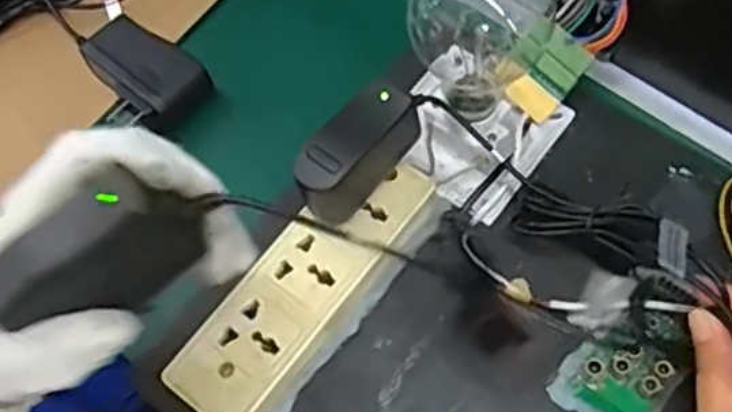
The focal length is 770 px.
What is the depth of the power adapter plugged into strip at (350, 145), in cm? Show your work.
Edges: (411, 98), (304, 204)
Actual size ≈ 7.9 cm
Size in the image = sqrt((411 - 304)^2 + (204 - 98)^2) = 151 px
Depth = focal length * actual size / size in the image = 770 * 7.9 / 151 = 40.3 cm
